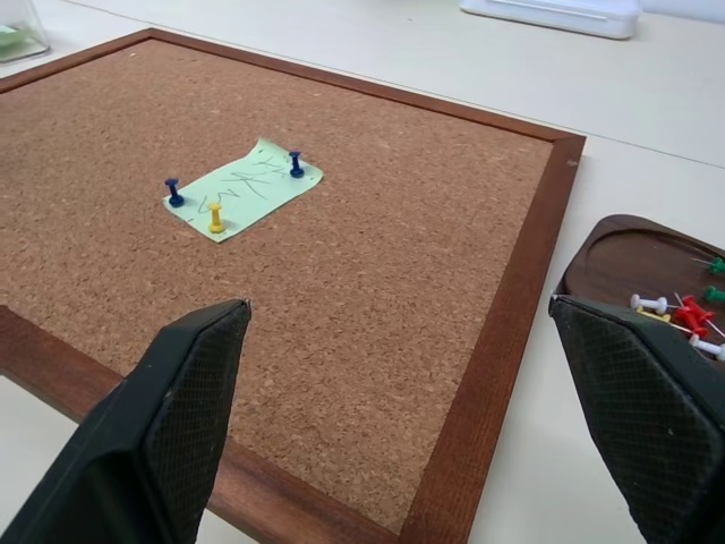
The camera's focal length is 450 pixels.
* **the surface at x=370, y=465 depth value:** 14.4 cm
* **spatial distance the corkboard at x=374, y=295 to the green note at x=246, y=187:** 10.2 cm
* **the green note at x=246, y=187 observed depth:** 24.6 cm
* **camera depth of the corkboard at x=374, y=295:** 19.5 cm
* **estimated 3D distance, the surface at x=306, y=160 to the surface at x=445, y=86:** 17.3 cm
